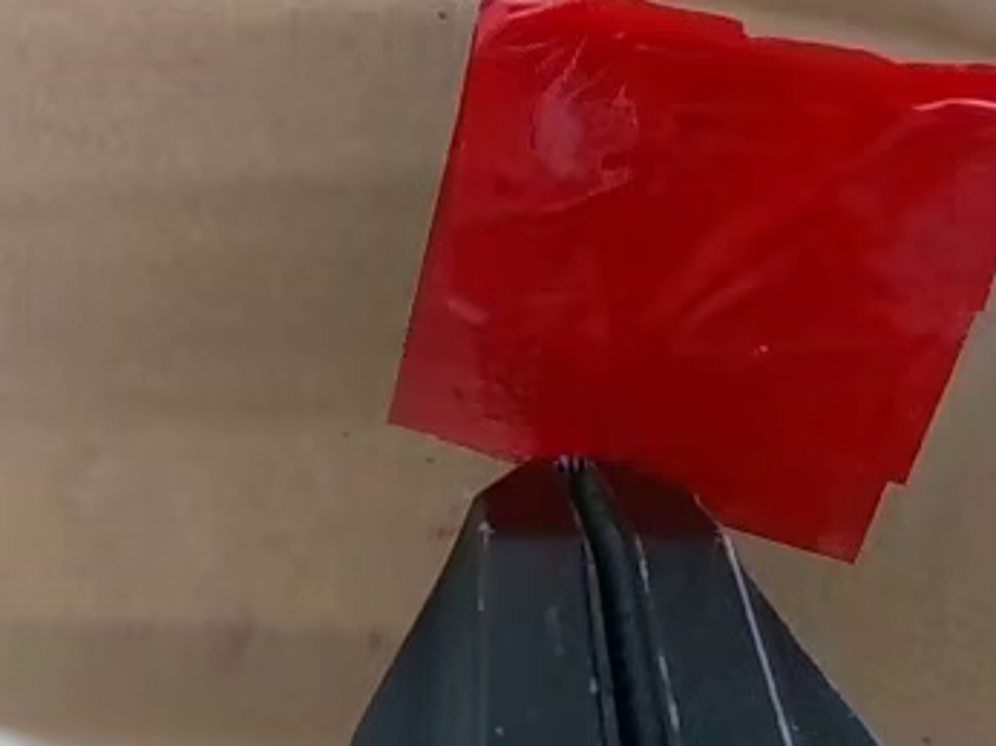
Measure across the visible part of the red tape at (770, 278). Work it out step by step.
Real span ≈ 4.3 cm
Endpoints: (439, 203), (972, 324)
Span in pixels = sqrt((972 - 439)^2 + (324 - 203)^2) = 547 px
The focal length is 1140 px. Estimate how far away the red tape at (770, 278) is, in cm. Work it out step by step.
Depth = focal length * real span / span in pixels = 1140 * 4.3 / 547 = 9.0 cm
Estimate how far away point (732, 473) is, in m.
0.092
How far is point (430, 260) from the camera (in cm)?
9.6
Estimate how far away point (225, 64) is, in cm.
9.4
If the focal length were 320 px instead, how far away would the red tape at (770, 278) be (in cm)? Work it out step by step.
Depth = focal length * real span / span in pixels = 320 * 4.3 / 547 = 2.5 cm
